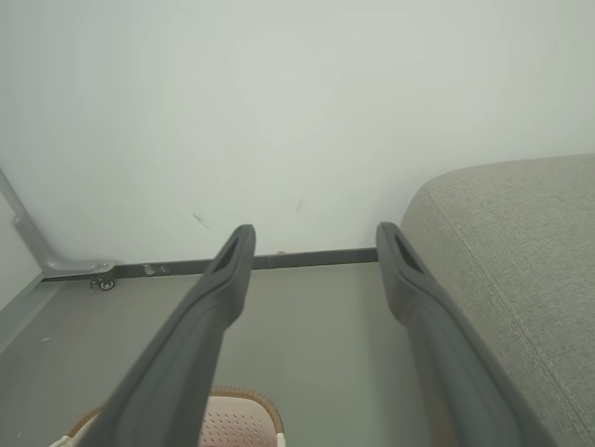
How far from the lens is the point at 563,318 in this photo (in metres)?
0.239

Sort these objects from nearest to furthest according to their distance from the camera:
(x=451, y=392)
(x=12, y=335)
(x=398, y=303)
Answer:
(x=451, y=392) → (x=398, y=303) → (x=12, y=335)

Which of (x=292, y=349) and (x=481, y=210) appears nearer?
(x=481, y=210)

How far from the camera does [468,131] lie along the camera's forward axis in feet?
2.180

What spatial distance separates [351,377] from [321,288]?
10.38 inches

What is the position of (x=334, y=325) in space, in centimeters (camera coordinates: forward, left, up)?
(71.1, -8.8, -24.2)

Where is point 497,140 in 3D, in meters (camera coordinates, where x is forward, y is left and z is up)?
(0.669, -0.434, 0.179)

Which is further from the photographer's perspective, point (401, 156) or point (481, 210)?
point (401, 156)

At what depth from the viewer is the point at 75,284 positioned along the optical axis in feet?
3.119

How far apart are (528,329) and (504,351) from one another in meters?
0.027

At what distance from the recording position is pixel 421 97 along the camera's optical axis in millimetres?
638

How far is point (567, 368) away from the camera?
213 mm

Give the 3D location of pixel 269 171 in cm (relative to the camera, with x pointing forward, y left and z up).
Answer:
(75.3, 6.6, 12.4)

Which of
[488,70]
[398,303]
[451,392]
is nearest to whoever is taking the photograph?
[451,392]

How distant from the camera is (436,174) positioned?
2.379 feet

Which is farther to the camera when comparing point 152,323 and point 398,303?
point 152,323

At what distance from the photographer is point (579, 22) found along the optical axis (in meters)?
0.540

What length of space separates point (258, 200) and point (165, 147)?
249mm

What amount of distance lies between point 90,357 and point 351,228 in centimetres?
72.1

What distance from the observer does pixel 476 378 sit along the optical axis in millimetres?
58

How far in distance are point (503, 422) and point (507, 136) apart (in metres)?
0.771

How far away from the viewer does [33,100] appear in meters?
0.706

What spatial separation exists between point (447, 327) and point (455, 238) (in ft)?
1.137
